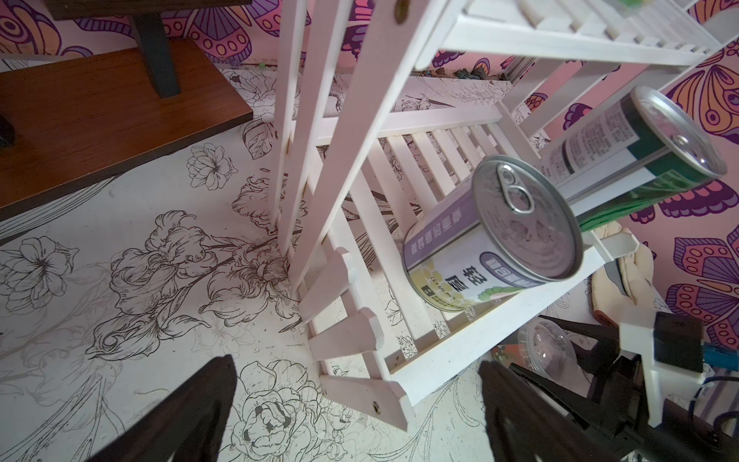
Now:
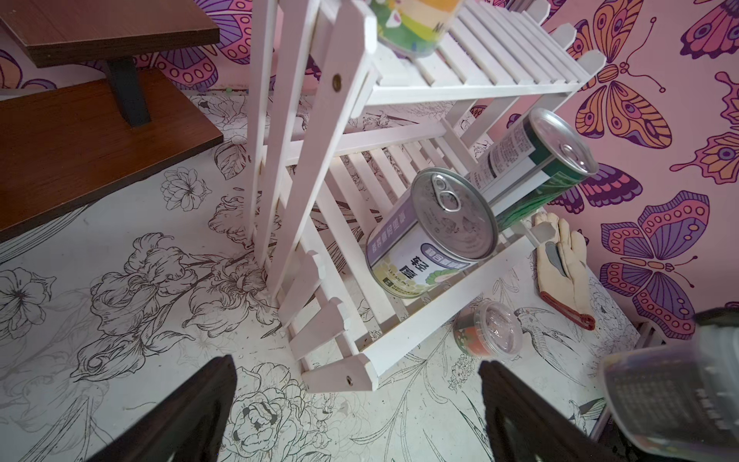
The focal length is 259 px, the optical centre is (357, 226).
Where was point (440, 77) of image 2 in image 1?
[549, 17]
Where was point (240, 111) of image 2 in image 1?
[272, 87]
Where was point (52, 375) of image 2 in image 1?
[68, 350]
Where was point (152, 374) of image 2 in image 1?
[166, 360]
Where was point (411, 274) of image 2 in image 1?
[461, 286]
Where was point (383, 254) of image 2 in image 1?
[425, 257]
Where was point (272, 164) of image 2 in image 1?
[300, 143]
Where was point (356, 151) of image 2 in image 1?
[397, 133]
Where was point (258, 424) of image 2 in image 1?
[270, 425]
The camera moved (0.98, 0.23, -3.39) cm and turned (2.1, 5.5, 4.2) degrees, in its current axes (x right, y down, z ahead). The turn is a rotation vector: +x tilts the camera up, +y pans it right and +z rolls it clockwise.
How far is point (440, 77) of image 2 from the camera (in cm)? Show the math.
Match in image 1: (549, 17)
Lens distortion: small, but non-square pixels can throw off triangulation
Depth ≈ 12.9 cm
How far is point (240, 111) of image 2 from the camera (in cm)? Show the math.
Match in image 1: (272, 87)
Lens distortion: small, but non-square pixels can throw off triangulation
Depth ≈ 43.1 cm
